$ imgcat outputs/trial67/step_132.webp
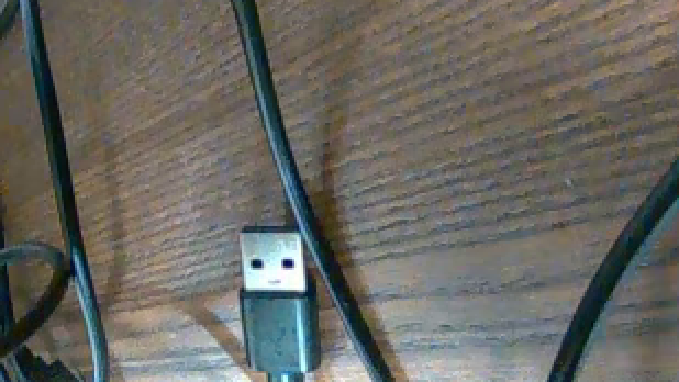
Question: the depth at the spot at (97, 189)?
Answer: 173mm

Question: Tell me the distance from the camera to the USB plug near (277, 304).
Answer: 141mm

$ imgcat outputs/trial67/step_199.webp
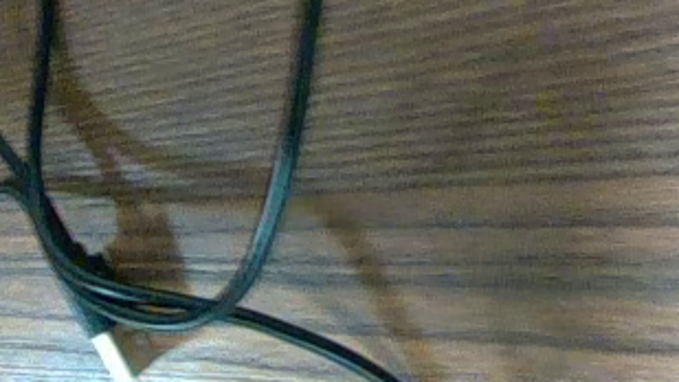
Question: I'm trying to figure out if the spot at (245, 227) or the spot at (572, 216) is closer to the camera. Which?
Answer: the spot at (572, 216)

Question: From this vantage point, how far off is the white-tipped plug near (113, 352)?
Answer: 157mm

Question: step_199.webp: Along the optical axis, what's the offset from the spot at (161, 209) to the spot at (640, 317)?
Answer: -36mm

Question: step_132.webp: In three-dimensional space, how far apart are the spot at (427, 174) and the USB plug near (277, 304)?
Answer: 41mm

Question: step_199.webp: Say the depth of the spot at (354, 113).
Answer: 131mm

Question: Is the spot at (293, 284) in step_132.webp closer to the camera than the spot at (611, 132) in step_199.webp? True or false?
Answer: false

